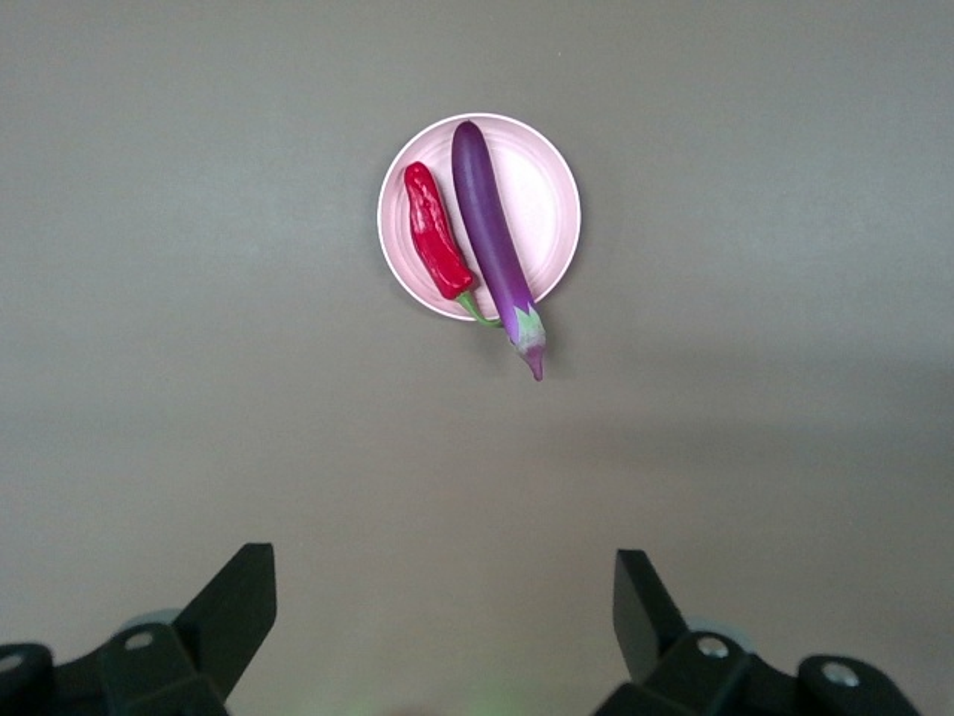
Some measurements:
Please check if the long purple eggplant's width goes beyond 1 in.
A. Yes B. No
A.
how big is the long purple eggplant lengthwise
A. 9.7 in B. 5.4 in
A.
